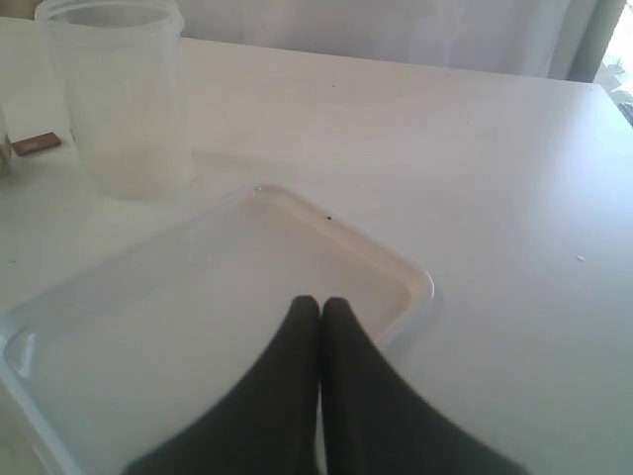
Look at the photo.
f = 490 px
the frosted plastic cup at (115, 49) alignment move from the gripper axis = left: 0.121 m and up: 0.065 m
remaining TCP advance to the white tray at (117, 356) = 0.123 m
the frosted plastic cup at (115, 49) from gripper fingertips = 0.258 m
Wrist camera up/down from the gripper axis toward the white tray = down
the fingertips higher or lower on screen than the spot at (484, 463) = higher
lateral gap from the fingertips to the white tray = left: 0.107 m
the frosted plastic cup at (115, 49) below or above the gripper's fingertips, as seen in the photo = above
